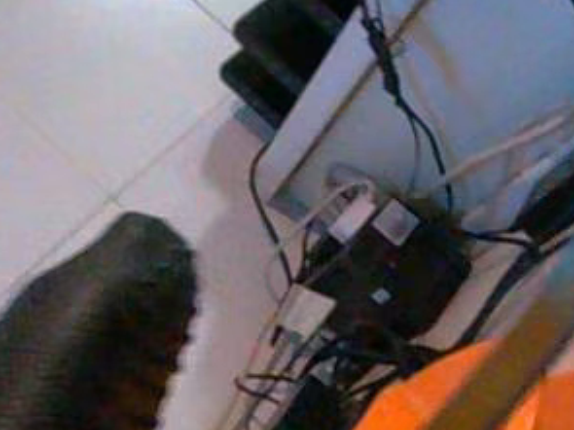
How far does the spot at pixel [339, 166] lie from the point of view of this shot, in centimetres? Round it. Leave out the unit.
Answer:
83
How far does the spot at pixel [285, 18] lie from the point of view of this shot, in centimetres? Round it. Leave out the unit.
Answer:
82
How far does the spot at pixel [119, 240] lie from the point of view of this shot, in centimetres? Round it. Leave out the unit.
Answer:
9
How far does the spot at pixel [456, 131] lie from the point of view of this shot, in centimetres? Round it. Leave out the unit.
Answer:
66
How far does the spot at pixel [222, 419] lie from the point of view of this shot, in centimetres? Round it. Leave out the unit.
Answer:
84
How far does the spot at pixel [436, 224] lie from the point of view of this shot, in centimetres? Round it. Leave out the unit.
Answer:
73
